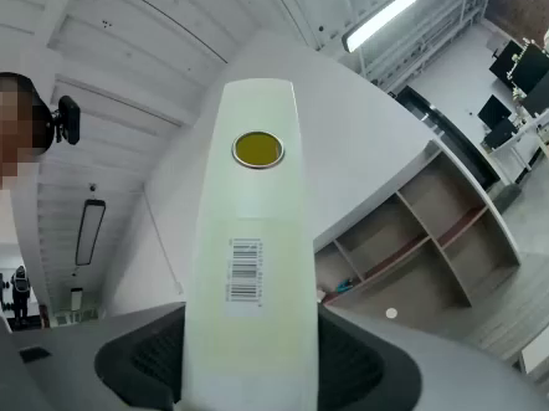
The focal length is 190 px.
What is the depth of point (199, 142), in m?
1.547
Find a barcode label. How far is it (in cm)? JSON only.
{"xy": [246, 268], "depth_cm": 8.1}
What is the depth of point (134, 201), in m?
2.251
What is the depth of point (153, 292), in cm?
188.1
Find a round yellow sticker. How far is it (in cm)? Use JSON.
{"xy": [260, 149], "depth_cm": 10.1}
